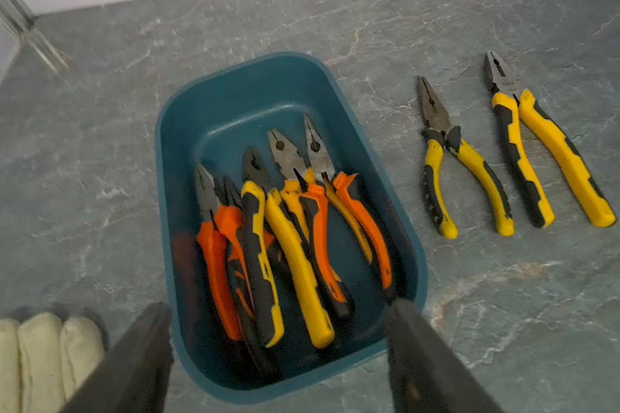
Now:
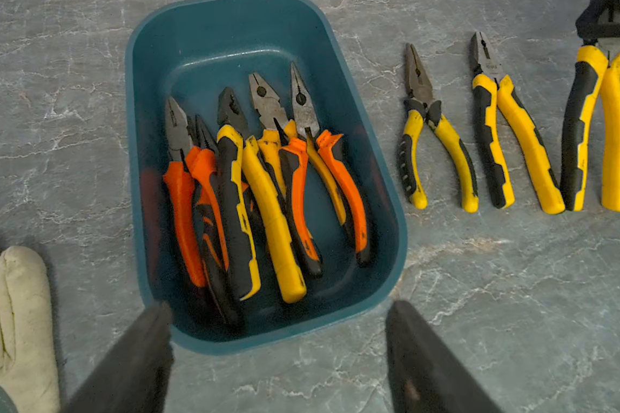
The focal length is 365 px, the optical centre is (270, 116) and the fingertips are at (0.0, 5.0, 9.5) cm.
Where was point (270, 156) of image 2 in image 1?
[293, 204]
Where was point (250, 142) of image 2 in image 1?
[272, 194]
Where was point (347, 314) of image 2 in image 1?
[377, 350]
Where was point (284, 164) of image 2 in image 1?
[305, 211]
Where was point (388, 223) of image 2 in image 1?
[410, 256]
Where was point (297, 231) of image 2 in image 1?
[322, 274]
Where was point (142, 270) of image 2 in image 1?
[176, 325]
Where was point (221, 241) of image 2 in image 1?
[249, 291]
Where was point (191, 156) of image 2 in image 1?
[219, 214]
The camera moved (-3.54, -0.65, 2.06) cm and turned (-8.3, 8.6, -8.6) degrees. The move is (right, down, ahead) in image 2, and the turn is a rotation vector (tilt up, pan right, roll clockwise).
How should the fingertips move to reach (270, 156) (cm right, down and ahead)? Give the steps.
Match in image 1: (293, 204)
Lens distortion: small
With the camera's turn undone = (293, 204) rotated by (8.3, -8.6, 8.6) degrees = (229, 148)
Shift in x = 229 - 270 = -41 px
Pixels from centre = 229 - 270 = -41 px
Depth = (focal length * move right - pixels from centre * move ahead) / shift = (365 * (-3.54) - (-41) * 2.06) / (-41) = (-1292.1 - (-84.46)) / (-41) = -1207.64 / (-41) = 29.5 cm
Right of the camera: about 0.0 cm
Down from the camera: about 3.0 cm
Offset = (right, down, depth) - fingertips = (0.0, 3.0, 29.5) - (0.0, 5.0, 9.5) = (0.0, -2.0, 20.0) cm
Would the fingertips close on that exact spot? no
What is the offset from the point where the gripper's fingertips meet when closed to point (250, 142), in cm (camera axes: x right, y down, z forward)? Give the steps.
Match in image 1: (272, 194)
Lens distortion: small
With the camera's turn undone = (272, 194) rotated by (8.3, -8.6, 8.6) degrees = (210, 136)
Shift in x = 210 - 250 = -40 px
Pixels from centre = 210 - 270 = -60 px
Depth = (focal length * move right - pixels from centre * move ahead) / shift = (365 * (-3.54) - (-60) * 2.06) / (-40) = (-1292.1 - (-123.6)) / (-40) = -1168.5 / (-40) = 29.2 cm
Right of the camera = (x - centre x) * depth / focal length = (250 - 270) * 29.2 / 365 = -1.6 cm
Down from the camera = (y - centre y) * depth / focal length = (142 - 116) * 29.2 / 365 = 2.1 cm
Offset = (right, down, depth) - fingertips = (-1.6, 2.1, 29.2) - (0.0, 5.0, 9.5) = (-1.6, -2.9, 19.7) cm
Would the fingertips close on that exact spot? no
